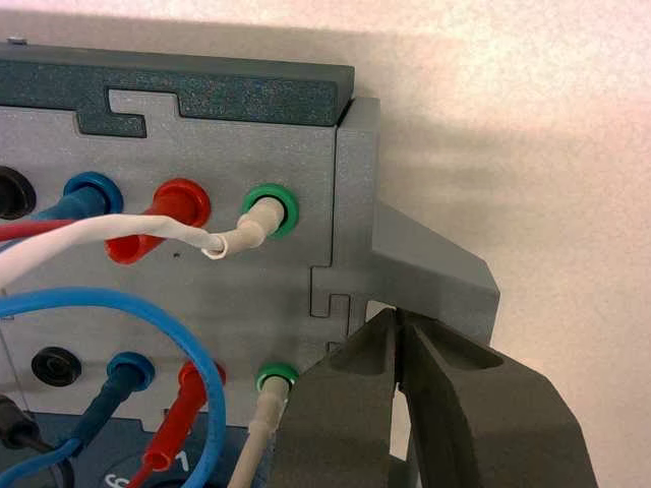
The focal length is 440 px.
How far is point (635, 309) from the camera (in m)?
0.216
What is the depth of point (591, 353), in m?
0.228
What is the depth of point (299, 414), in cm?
7.2
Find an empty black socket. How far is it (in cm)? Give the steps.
Position in the image: (56, 364)
Edge pixels: (31, 367), (81, 367)
Size in the image = 81 - 31 = 50 px
Actual size ≈ 1.7 cm
Depth = focal length * actual size / size in the image = 440 * 1.7 / 50 = 15.0 cm
